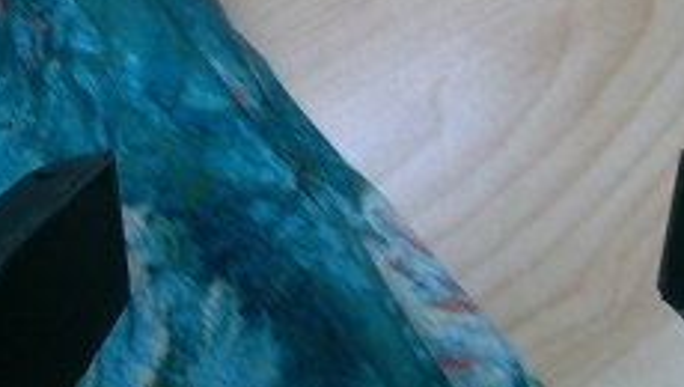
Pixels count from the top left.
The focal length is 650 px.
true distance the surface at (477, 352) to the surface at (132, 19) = 4 inches.
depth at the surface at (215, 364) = 5 inches.
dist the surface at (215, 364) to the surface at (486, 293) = 3 inches.
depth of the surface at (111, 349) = 5 inches.
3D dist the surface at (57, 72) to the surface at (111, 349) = 2 inches.
